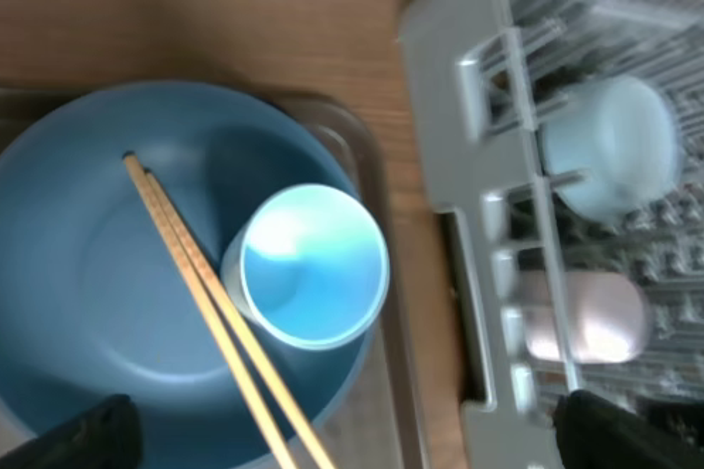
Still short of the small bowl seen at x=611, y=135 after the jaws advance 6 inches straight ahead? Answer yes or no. Yes
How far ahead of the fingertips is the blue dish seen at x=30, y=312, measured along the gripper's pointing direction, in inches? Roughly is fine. Roughly 5 inches
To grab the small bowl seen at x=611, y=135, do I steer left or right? Right
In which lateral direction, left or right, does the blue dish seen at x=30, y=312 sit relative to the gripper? Left
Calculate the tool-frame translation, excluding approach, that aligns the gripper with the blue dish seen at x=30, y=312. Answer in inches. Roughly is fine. Left: 6 inches, then down: 2 inches
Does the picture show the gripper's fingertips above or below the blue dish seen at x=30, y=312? Below
